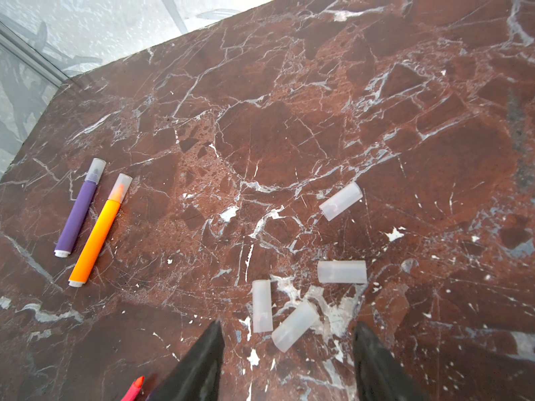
To reach the short translucent plastic cap at 349,195, the hand has to go right.
The approach-axis offset between the TCP and the short translucent plastic cap at 349,195 is 112 mm.
The separation between the fingertips and the purple pen at 88,188 measures 366 mm.
Straight-line range from the fingertips to the translucent pen cap at 124,180: 309 mm.
The horizontal offset in the image from the tool tip to the orange pen at 93,247 is 230 mm left.
Relative to where the jaws point in the wrist view, the short translucent plastic cap at 349,195 is 7 mm up.
The forward offset of the orange pen at 93,247 from the gripper's fingertips along the gripper's pointing direction is 152 mm.
